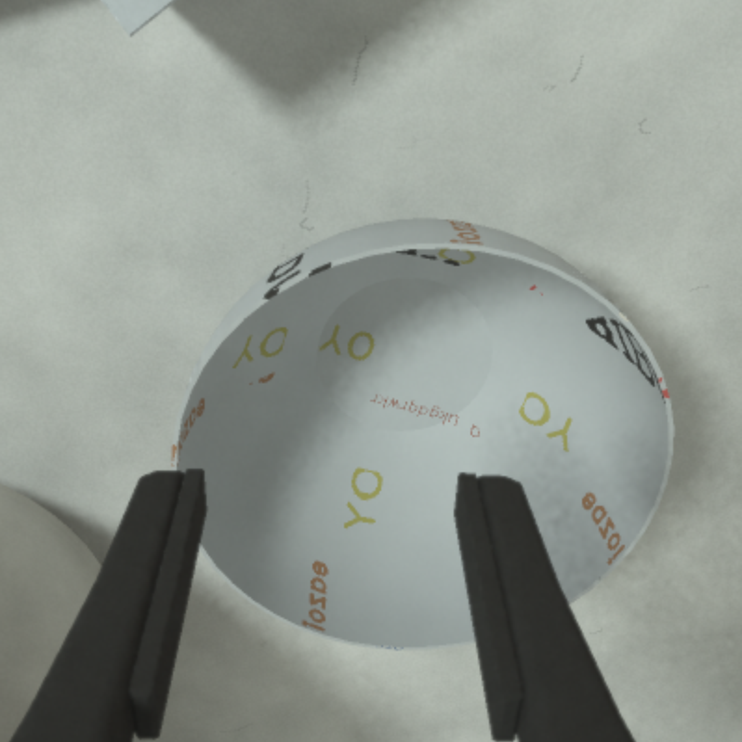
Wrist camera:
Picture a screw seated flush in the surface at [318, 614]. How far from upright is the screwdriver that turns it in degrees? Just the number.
87
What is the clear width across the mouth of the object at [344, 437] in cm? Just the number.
11.1
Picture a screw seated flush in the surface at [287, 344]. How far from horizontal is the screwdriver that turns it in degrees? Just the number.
50
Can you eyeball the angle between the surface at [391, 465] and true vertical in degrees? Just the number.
51
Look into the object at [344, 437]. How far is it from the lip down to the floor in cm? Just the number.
5.5
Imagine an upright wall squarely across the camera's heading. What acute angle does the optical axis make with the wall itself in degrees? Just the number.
30
